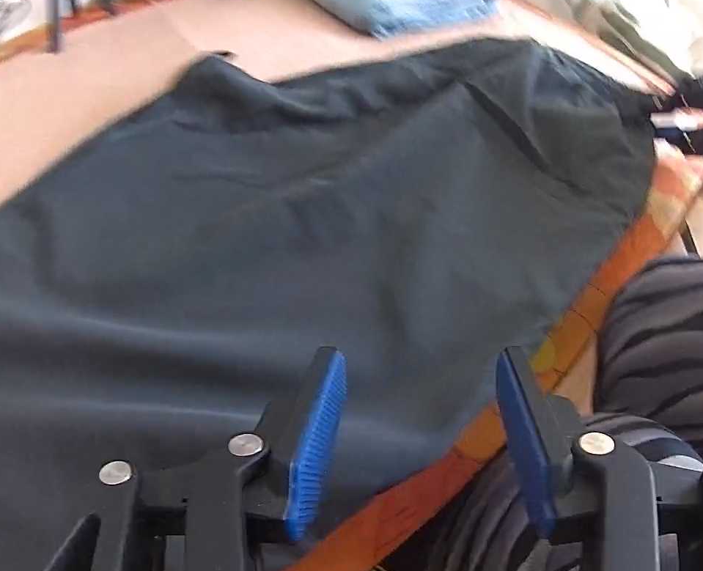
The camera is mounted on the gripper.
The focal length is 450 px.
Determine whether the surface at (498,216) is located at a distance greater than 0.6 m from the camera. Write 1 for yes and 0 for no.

0

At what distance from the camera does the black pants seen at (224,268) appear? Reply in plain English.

0.214 m from the camera.

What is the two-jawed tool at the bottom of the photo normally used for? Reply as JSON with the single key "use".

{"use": "gripping and picking up objects"}

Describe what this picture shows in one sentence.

A gripper with blue-padded jaws is held over a large piece of dark grey fabric spread on a surface with an orange patterned edge, with someone's striped dark clothing visible at the right.

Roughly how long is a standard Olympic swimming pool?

50 metres

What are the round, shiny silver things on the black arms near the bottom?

Metal screws or pivot pins

